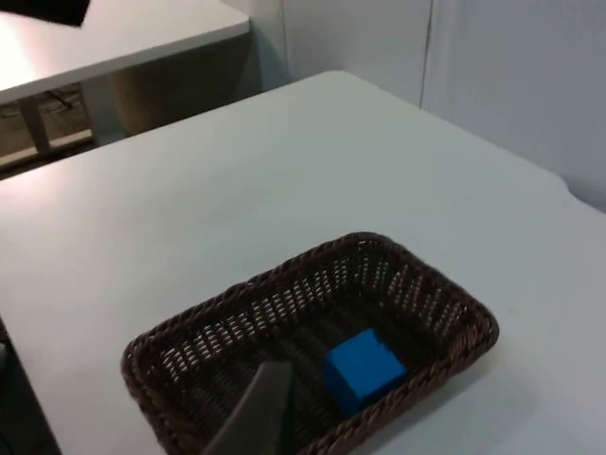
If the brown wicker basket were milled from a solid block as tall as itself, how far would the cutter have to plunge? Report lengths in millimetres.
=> approximately 62 mm
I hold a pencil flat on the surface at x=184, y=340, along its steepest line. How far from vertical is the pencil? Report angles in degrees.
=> approximately 16 deg
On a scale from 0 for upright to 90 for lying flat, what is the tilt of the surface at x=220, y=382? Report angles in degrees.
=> approximately 90 deg
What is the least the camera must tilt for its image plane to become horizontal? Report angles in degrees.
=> approximately 51 deg
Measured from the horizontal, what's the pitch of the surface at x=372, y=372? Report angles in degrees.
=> approximately 4 deg
